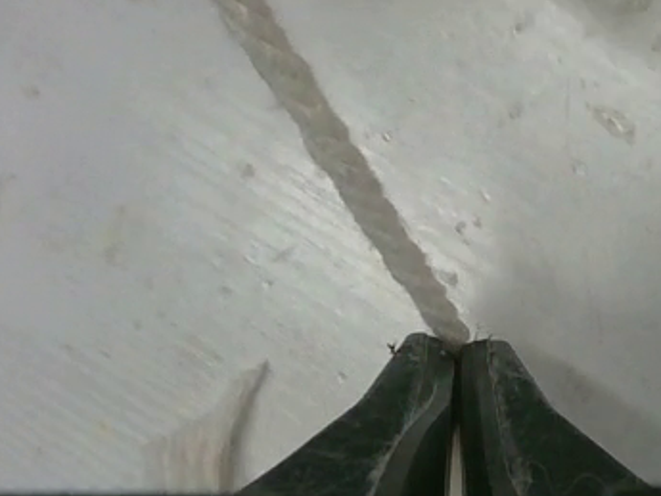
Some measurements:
From the camera, how far is the spot at (334, 288)?
0.182 metres
What's the camera's distance to the spot at (251, 209)?
0.188 metres
how far away is the spot at (251, 209) from the spot at (292, 410)
0.045 metres
I'd like to know which is nearer the camera: the spot at (296, 248) or the spot at (633, 144).
The spot at (633, 144)
In this picture, how far from the camera is the spot at (163, 60)?
0.192 metres
